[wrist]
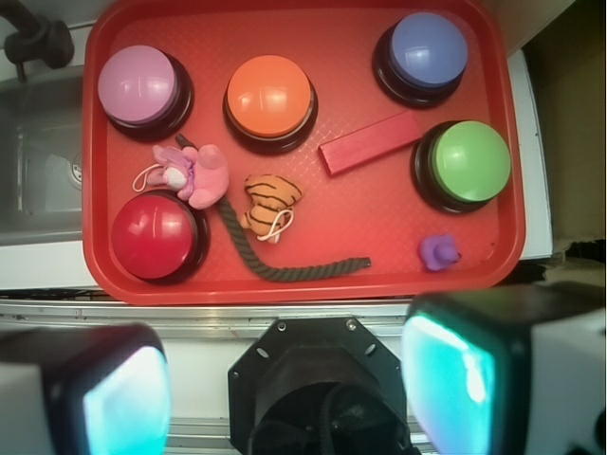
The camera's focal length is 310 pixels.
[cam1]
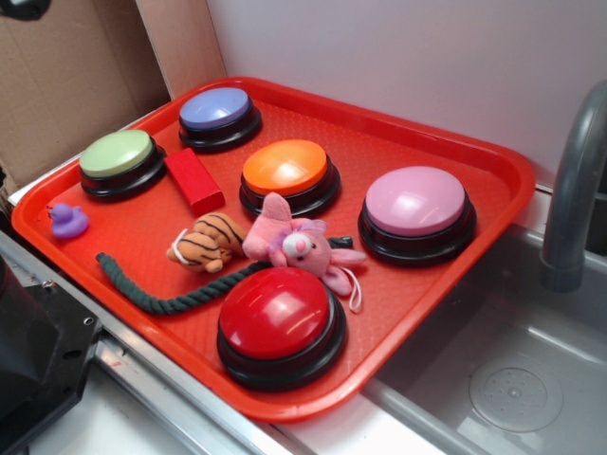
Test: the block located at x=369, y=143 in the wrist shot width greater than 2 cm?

Yes

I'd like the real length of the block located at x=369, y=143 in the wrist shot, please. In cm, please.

9.4

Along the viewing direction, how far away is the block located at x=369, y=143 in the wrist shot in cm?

28.5

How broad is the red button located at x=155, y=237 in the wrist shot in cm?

7.0

